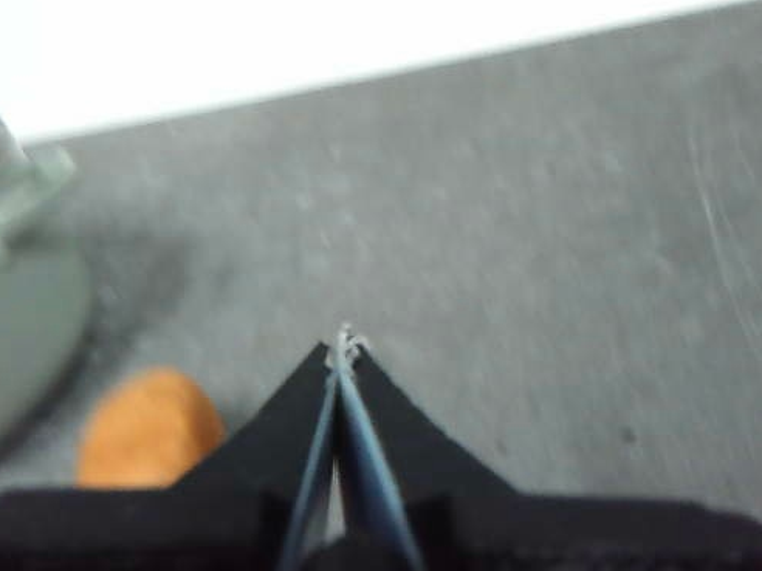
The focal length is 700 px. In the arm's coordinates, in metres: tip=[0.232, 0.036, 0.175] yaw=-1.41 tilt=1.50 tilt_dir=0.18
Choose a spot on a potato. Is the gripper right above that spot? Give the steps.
Potato: at (151, 429)
Going straight down, the gripper lands: below the picture
Offset right in the picture: about -0.106 m
Offset up in the picture: about 0.126 m
Picture right, in the arm's axes = (cos(yaw), sin(yaw)) = (cos(-1.41), sin(-1.41)) = (0.160, -0.987)
Picture up, in the arm's axes = (-sin(yaw), cos(yaw)) = (0.987, 0.160)
Move = offset right * picture right + offset up * picture up = -0.106 * (0.160, -0.987) + 0.126 * (0.987, 0.160) = (0.107, 0.125) m
New position = tip + move = (0.232, 0.036) + (0.107, 0.125) = (0.339, 0.161) m
Distance to move = sqrt(0.107^2 + 0.125^2) = 0.165 m
Lined up (within 0.02 m)? 0.165 >= 0.02, so no
